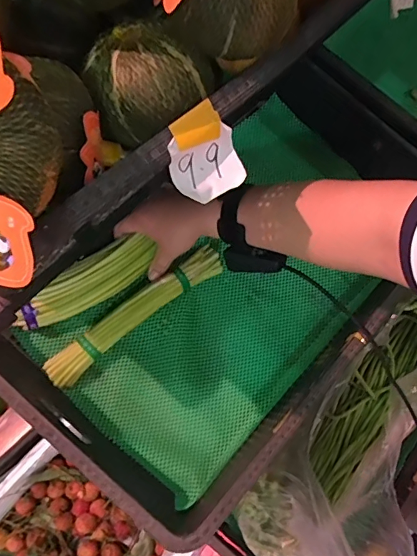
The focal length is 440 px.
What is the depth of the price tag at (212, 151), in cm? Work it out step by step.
Opposite edges: (181, 116), (223, 194)
True span ≈ 6.5 cm
Span in the image = √((223 − 181)² + (194 − 116)²) = 89 px
Distance from the camera = focal length × true span ÷ span in the image = 440 × 6.5 ÷ 89 = 32.1 cm
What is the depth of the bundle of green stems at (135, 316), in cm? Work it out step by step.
Opposite edges: (51, 380), (219, 252)
True span ≈ 27.0 cm
Span in the image = √((219 − 51)² + (380 − 252)²) = 211 px
Distance from the camera = focal length × true span ÷ span in the image = 440 × 27.0 ÷ 211 = 56.3 cm
